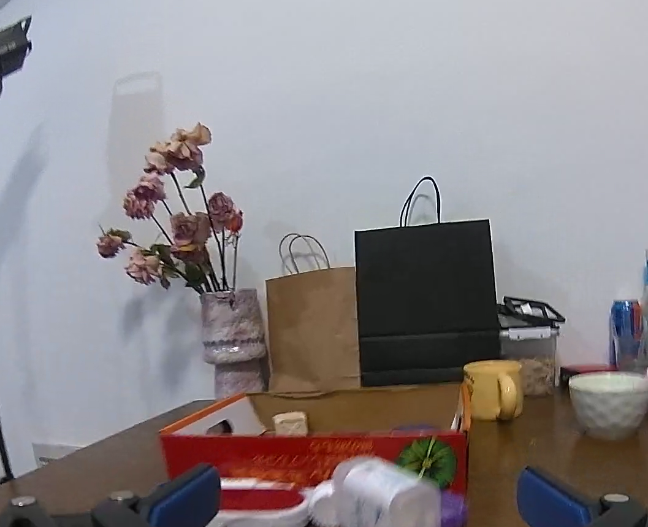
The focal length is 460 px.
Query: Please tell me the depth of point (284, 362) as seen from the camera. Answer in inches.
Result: 36.8 in
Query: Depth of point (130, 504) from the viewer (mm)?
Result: 84 mm
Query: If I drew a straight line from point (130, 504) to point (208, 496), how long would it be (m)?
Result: 0.031 m
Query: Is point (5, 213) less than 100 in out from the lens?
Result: Yes
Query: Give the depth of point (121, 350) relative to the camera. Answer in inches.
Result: 45.1 in
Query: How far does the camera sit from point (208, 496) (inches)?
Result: 4.4 in
